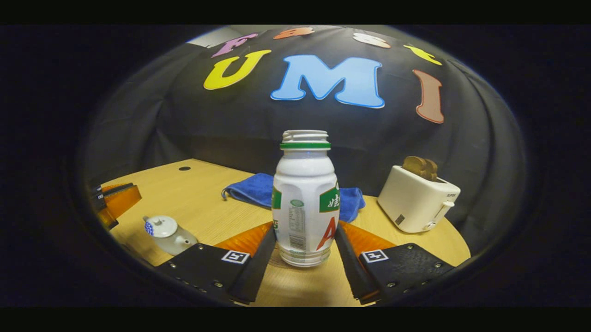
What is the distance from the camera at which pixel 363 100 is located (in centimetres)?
33.4

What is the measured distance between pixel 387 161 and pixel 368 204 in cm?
18.3

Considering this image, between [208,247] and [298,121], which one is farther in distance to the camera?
[298,121]

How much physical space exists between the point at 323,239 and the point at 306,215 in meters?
0.038

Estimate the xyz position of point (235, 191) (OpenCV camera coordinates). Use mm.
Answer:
(-154, 41, 333)

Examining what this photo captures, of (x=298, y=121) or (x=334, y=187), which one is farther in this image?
(x=298, y=121)

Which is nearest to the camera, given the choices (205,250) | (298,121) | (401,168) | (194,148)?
(205,250)

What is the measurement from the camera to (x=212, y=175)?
462 mm

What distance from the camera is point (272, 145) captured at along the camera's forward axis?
1.615ft

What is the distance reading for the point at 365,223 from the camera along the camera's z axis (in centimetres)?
31.0

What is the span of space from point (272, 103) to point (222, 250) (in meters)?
0.495

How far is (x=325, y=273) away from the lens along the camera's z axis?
156 millimetres

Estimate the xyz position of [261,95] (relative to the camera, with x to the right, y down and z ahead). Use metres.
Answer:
(-0.128, -0.340, 0.411)

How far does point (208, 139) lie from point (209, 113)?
0.488 ft

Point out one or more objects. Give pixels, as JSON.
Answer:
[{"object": "water bottle", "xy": [303, 203]}]

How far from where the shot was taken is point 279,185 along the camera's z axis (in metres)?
0.107

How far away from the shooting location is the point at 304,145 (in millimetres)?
98

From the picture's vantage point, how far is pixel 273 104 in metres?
0.418
